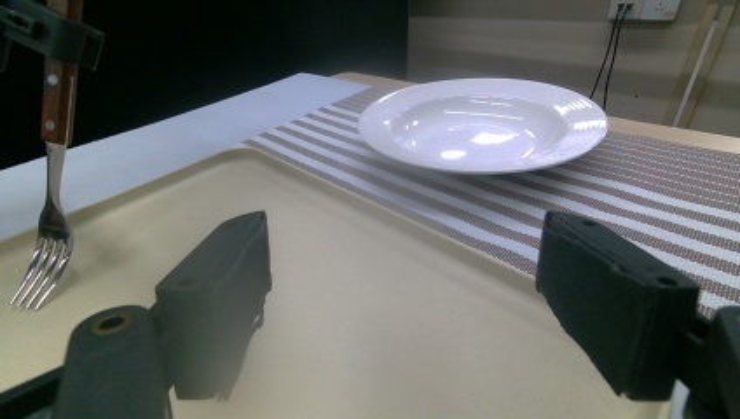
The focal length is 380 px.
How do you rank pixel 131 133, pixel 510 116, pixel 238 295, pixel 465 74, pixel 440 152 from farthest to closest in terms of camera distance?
1. pixel 465 74
2. pixel 131 133
3. pixel 510 116
4. pixel 440 152
5. pixel 238 295

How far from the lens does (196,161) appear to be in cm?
36.3

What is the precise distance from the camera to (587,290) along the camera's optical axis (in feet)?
0.254

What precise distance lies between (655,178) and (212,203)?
354mm

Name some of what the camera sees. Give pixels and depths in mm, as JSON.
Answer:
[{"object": "fork", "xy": [47, 229], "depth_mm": 246}]

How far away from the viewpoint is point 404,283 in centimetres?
22.2

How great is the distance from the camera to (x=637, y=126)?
41.3 centimetres

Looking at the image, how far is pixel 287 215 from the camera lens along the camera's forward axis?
292mm

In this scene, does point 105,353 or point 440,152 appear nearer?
point 105,353

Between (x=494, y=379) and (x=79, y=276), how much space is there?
0.885 feet

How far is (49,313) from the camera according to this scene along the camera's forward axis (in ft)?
0.756

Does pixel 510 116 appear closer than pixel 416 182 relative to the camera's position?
No

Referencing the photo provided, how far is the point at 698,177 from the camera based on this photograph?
28.6 centimetres

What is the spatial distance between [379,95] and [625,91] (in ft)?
3.697

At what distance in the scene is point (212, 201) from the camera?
32.0 cm

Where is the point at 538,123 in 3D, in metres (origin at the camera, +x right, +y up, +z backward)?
(0.158, 0.081, -0.351)

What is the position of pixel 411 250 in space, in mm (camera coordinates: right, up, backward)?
(27, -26, -244)

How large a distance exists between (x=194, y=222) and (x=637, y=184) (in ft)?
1.123
